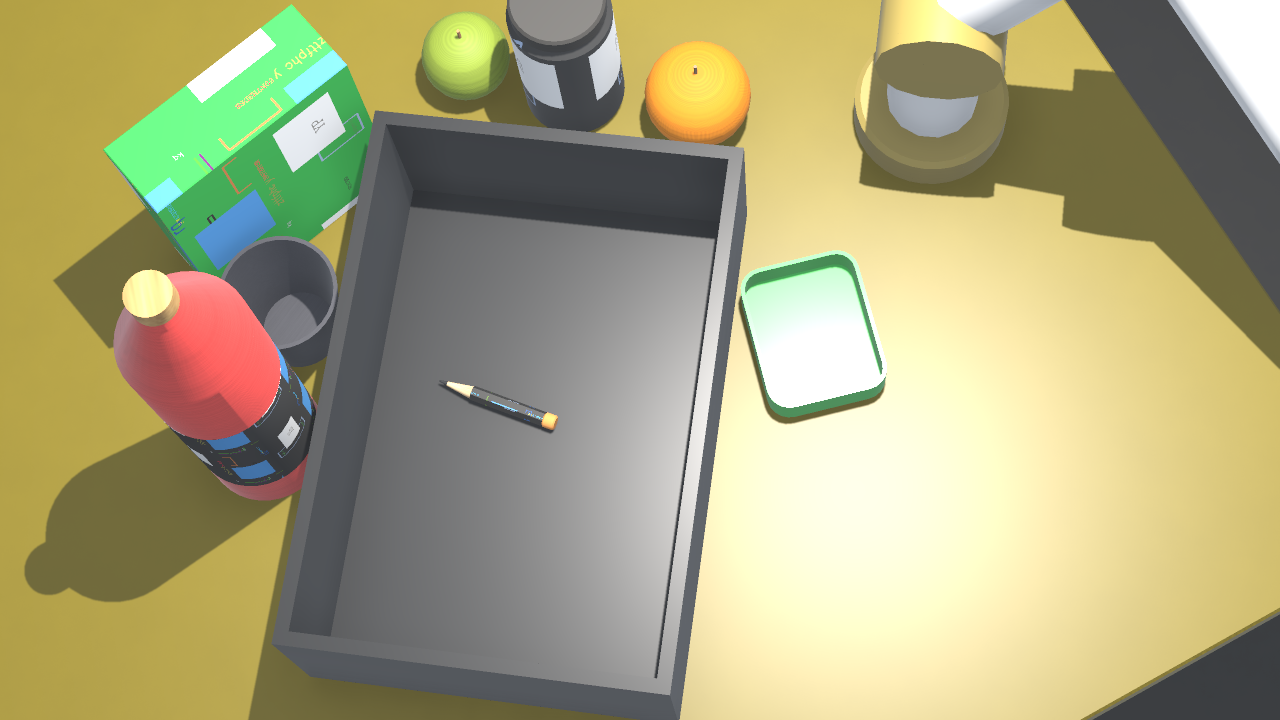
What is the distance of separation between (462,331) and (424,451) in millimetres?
94

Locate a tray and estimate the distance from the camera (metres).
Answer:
[813,333], 1.552 metres

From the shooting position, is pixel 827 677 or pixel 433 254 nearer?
pixel 827 677

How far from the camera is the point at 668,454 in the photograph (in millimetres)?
1531

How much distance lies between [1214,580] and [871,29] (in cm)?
48.3

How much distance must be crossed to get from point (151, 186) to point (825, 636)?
21.64 inches

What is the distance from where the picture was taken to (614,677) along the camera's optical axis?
1365 mm

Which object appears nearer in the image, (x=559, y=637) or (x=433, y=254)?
(x=559, y=637)

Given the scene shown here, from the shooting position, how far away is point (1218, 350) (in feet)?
5.026

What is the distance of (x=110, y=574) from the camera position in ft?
5.027

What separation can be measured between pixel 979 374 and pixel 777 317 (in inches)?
5.93

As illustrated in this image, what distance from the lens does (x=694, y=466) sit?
1.405 metres

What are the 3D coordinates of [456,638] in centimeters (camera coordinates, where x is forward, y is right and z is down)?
(149.8, -12.8, 19.4)

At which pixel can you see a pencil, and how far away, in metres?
(505, 405), 1.539 metres

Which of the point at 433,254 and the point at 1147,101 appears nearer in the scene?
the point at 433,254

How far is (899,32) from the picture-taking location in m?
1.404

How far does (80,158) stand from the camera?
1638mm

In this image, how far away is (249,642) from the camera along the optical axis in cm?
151.0

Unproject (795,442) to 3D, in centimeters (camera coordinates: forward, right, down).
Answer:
(153.1, 11.1, 5.9)
